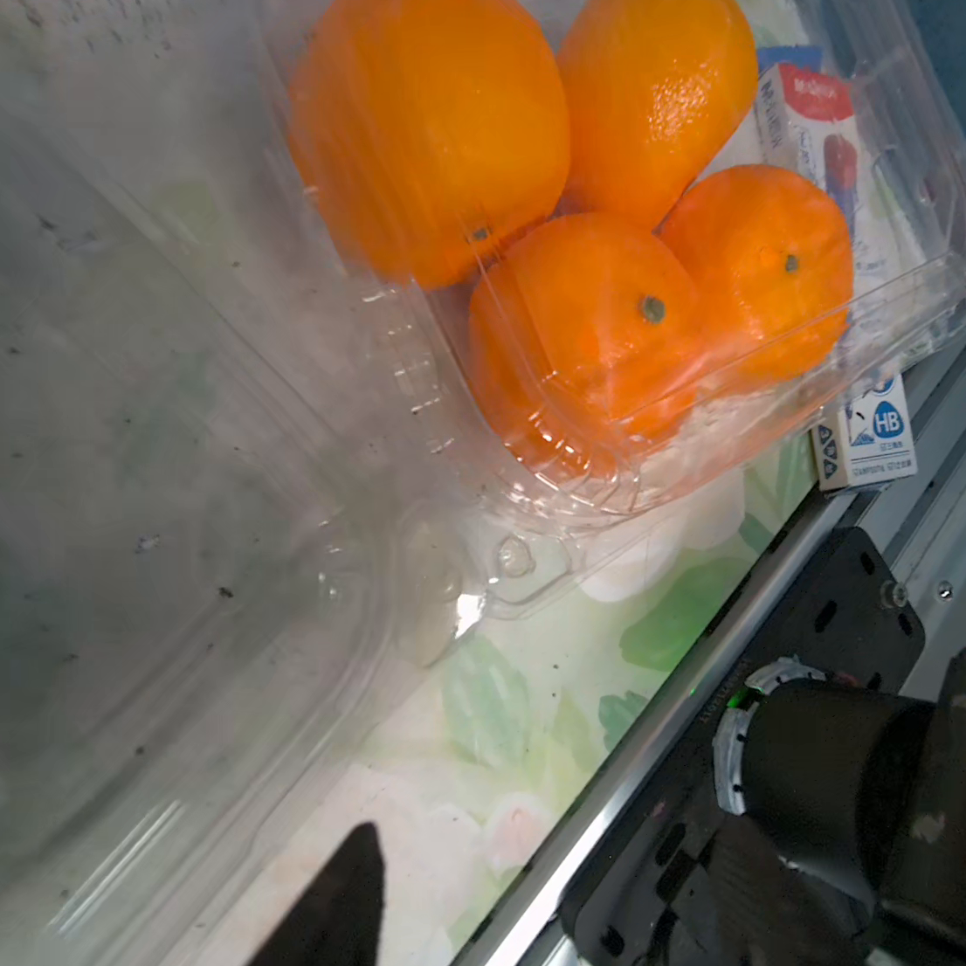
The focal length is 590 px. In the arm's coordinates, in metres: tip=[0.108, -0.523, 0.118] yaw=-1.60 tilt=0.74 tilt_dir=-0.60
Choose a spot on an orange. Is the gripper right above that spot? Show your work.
Orange: at (426, 134)
Going straight down, the gripper lands at: (410, 704)
Error right in the image ≈ -0.015 m, after correcting for the viewing angle (in raw pixels, the point is right of the landing spot)
Error up in the image ≈ 0.133 m
Image right, in the arm's axes = (cos(yaw), sin(yaw)) = (cos(-1.60), sin(-1.60)) = (-0.029, -1.000)
Image up, in the arm's axes = (-sin(yaw), cos(yaw)) = (1.000, -0.029)
Move = error right × image right + error up × image up = -0.015 × (-0.029, -1.000) + 0.133 × (1.000, -0.029) = (0.133, 0.011) m
Goal = tip + move = (0.108, -0.523) + (0.133, 0.011) = (0.241, -0.512) m
Distance to move = √(0.133² + 0.011²) = 0.133 m
Lined up (within 0.02 m)? 0.133 ≥ 0.02, so no
